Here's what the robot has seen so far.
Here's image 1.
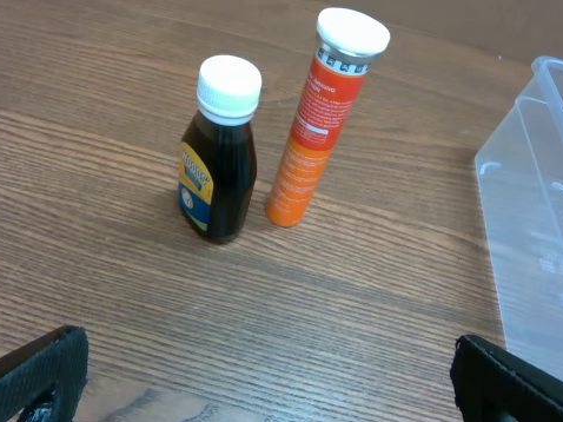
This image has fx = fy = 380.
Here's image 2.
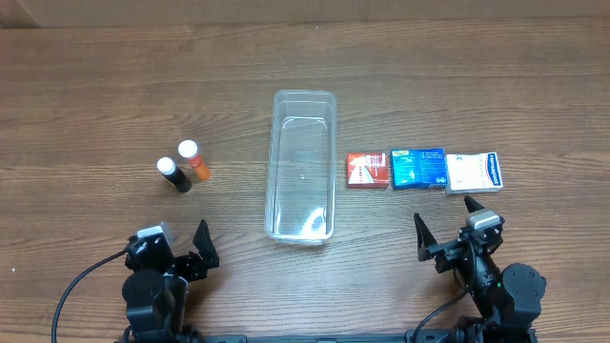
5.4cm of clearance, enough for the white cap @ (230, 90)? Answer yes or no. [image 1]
Yes.
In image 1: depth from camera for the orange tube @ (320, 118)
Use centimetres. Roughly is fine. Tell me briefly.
Roughly 20cm from the viewpoint.
